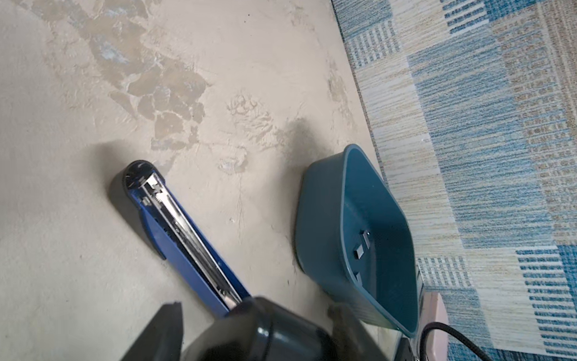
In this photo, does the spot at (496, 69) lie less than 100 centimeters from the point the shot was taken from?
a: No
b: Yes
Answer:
b
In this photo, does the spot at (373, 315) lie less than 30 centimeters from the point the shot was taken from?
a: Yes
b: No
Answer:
b
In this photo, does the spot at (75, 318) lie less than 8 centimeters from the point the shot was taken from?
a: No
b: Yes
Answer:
a
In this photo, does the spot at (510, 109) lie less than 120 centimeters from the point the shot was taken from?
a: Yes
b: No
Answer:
a
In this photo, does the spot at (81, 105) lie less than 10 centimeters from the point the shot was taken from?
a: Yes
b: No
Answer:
b
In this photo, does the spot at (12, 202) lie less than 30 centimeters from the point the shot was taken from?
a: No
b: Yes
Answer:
b
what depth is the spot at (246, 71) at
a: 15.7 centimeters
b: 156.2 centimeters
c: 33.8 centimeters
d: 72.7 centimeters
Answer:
c
